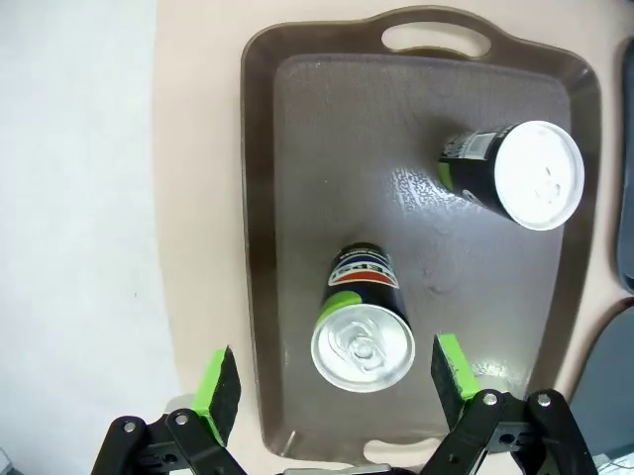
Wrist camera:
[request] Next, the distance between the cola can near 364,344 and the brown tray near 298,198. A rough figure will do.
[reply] 14 cm
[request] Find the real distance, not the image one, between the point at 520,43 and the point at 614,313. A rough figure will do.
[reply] 28 cm
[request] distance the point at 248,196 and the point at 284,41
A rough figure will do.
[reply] 12 cm
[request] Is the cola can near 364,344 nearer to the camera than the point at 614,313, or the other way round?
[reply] The cola can near 364,344
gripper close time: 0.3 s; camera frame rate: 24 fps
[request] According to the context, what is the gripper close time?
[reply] 0.3 s
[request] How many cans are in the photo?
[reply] Two cans
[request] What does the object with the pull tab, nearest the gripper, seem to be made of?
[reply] It seems to be made of metal.
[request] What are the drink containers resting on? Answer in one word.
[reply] Tray
